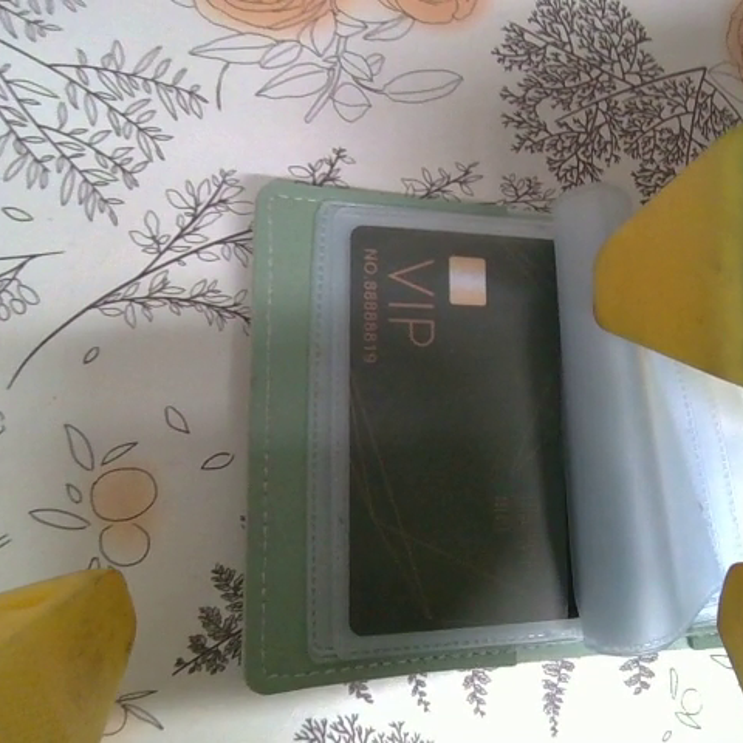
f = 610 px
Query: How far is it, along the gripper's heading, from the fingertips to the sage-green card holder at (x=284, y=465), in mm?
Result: The sage-green card holder at (x=284, y=465): 34 mm.
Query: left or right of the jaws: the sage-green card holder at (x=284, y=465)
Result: Left.
